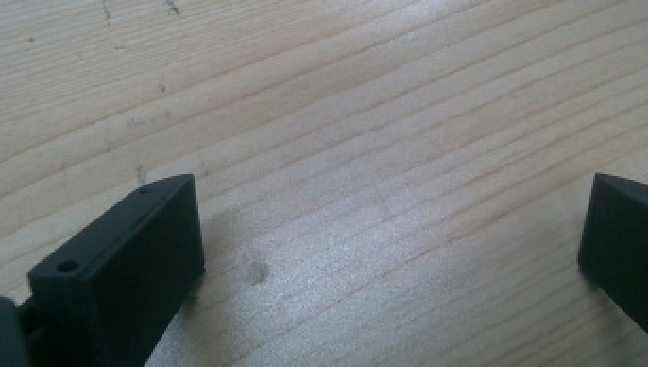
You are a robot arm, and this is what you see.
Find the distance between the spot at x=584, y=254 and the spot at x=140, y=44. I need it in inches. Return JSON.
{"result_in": 5.6}
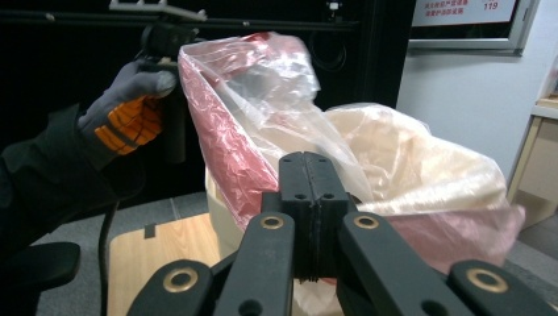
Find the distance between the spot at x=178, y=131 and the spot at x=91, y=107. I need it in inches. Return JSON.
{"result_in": 3.5}
